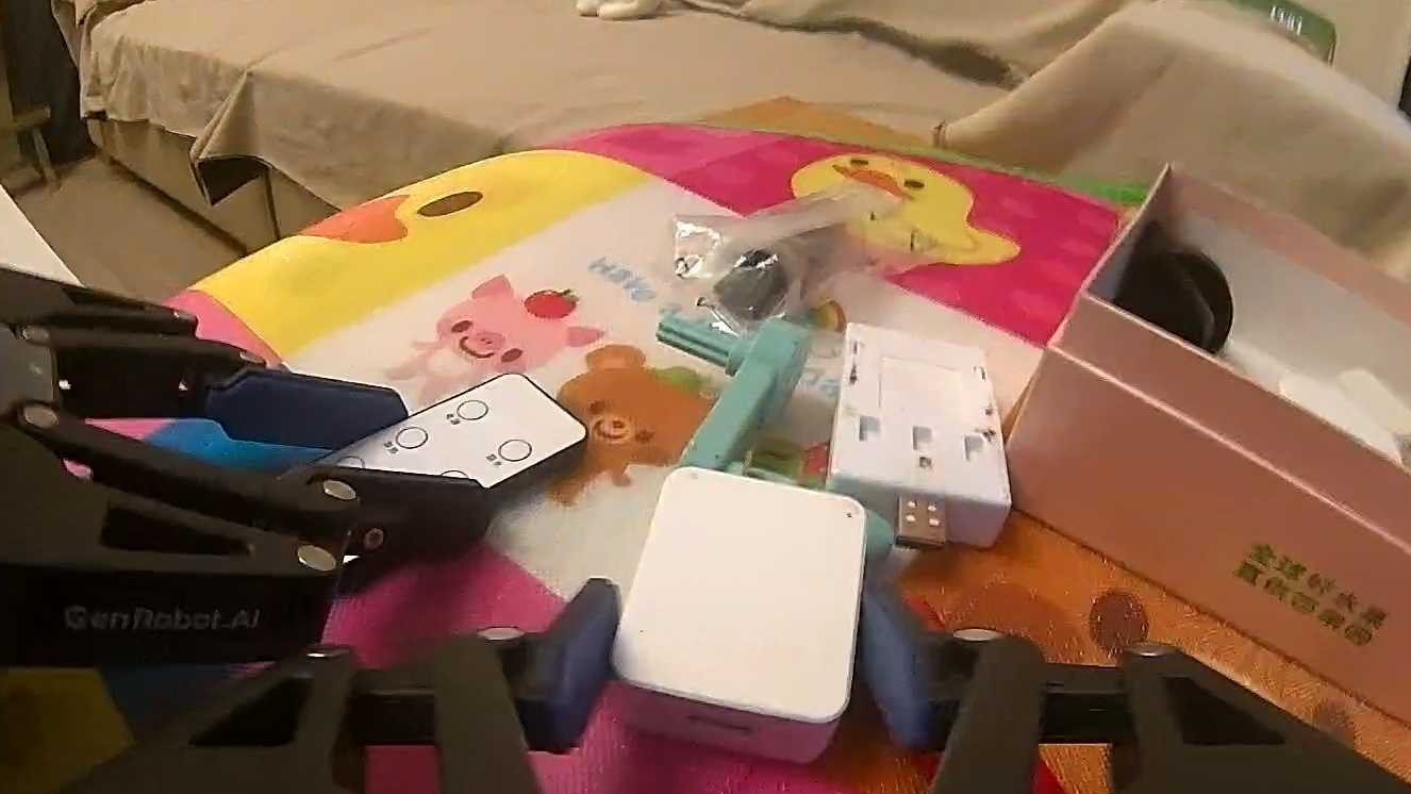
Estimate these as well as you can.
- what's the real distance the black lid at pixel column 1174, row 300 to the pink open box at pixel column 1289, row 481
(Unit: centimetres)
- about 13.5 cm
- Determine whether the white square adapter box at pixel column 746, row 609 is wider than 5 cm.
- nope
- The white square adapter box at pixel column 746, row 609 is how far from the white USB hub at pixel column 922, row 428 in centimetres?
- about 10.1 cm
